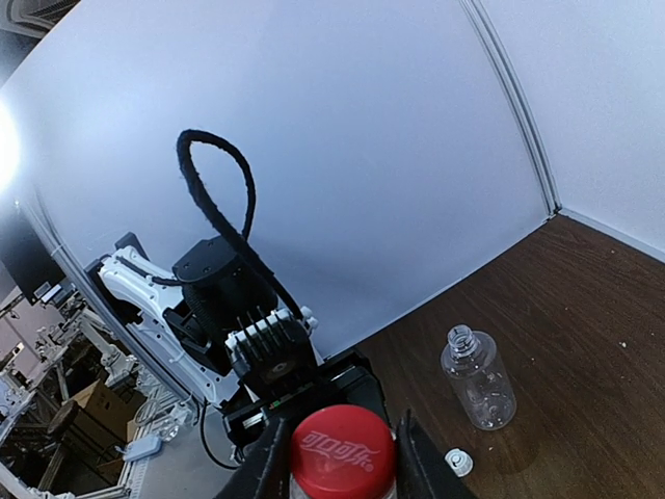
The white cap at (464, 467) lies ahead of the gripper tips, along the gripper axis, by 16.1 cm.
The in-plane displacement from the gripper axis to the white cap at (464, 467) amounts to 15.7 cm right and 31.2 cm down.
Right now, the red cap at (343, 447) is 1.3 cm from the gripper tips.
